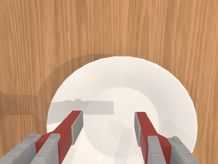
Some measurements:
> I'd like the distance from the camera to the spot at pixel column 24, row 98.
around 17.7 cm
> I'd like the distance from the camera to the plate at pixel column 114, row 110.
around 16.6 cm
> I'd like the distance from the camera to the spot at pixel column 211, row 156.
around 17.1 cm
> I'd like the distance from the camera to the spot at pixel column 74, row 154.
around 17.0 cm
> I'd like the distance from the camera to the spot at pixel column 107, row 71.
around 14.6 cm
> I'd like the distance from the camera to the spot at pixel column 77, row 34.
around 15.7 cm
> Estimate how far from the lens the spot at pixel column 211, row 93 is.
around 15.6 cm
